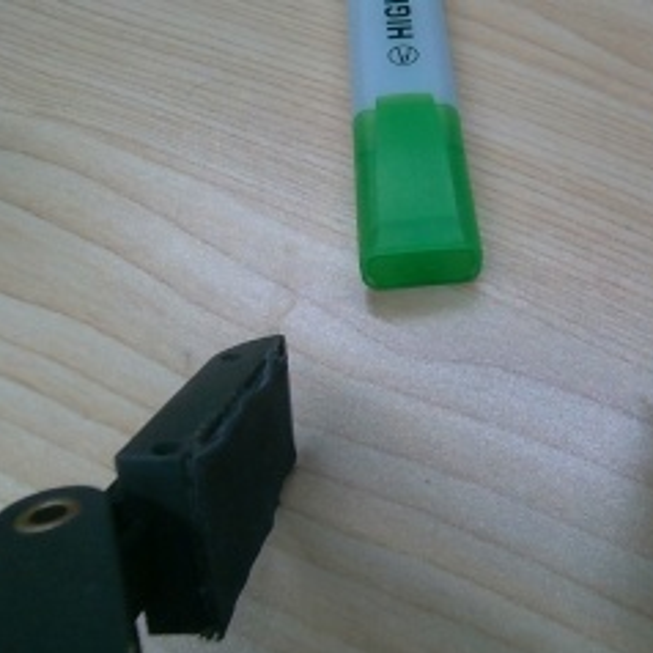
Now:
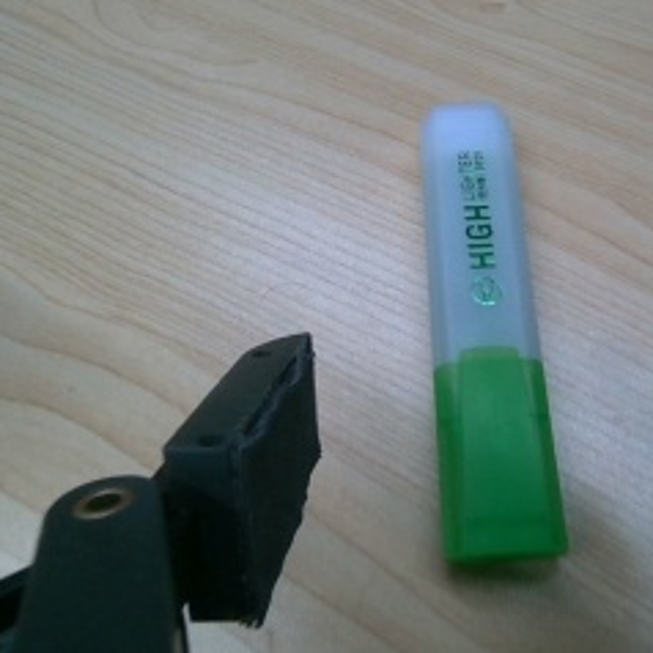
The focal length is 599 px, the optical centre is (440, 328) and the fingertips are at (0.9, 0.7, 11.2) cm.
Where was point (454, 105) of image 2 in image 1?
out of view
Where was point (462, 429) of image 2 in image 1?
[377, 157]
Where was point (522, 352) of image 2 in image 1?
[437, 99]
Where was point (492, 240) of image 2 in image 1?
[410, 16]
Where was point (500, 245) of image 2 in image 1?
[418, 18]
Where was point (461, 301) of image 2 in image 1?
[379, 62]
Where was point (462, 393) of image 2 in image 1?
[377, 134]
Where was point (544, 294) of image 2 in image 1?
[466, 82]
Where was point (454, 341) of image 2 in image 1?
[370, 92]
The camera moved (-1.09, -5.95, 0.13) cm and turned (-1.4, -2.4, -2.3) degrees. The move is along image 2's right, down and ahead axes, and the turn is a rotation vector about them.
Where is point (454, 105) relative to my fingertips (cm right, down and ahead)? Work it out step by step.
In image 1: out of view, so can't triangulate
Depth ≈ 16.5 cm
Right of the camera = (x - centre x) * depth / focal length = (454 - 440) * 16.5 / 599 = 0.4 cm
Down from the camera = (y - centre y) * depth / focal length = (105 - 328) * 16.5 / 599 = -6.1 cm
Offset = (right, down, depth) - fingertips = (0.4, -6.1, 16.5) - (0.9, 0.7, 11.2) = (-0.5, -6.8, 5.3) cm
Would closing now pinch that exact spot? no
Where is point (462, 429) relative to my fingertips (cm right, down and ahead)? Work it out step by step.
In image 1: (377, 157)
Lens distortion: small
With the camera's turn undone = (377, 157) rotated by (1.4, 2.4, 2.3) degrees = (409, 140)
Disparity in y = 140 - 429 = -289 px
Pixels from centre = 140 - 328 = -188 px
Depth = (focal length * move down - pixels from centre * move ahead) / disparity = (599 * (-5.95) - (-188) * 0.13) / (-289) = (-3564.05 - (-24.44)) / (-289) = -3539.61 / (-289) = 12.2 cm
Right of the camera = (x - centre x) * depth / focal length = (462 - 440) * 12.2 / 599 = 0.4 cm
Down from the camera = (y - centre y) * depth / focal length = (429 - 328) * 12.2 / 599 = 2.1 cm
Offset = (right, down, depth) - fingertips = (0.4, 2.1, 12.2) - (0.9, 0.7, 11.2) = (-0.5, 1.4, 1.0) cm
Would closing now pinch that exact spot? maybe
